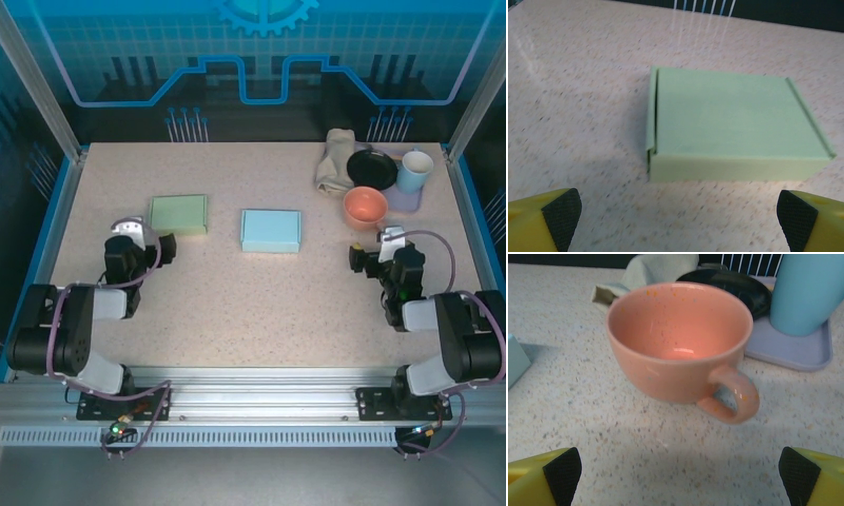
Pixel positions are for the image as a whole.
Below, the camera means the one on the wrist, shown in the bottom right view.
Q1. Which way must you shift to be aligned with the blue paper box seen at 514,360: left or right?
A1. left

Q2. what's the forward distance to the blue paper box seen at 514,360 from the fingertips along the approach axis
A2. about 13.0 cm

